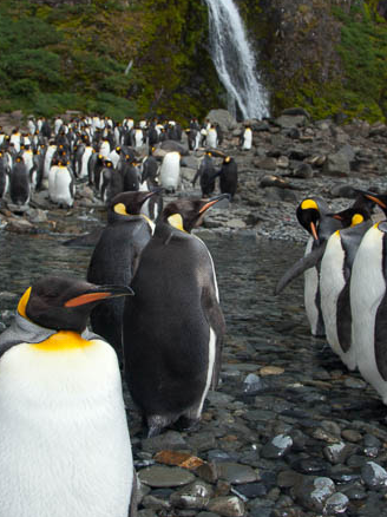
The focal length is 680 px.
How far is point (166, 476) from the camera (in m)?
3.301
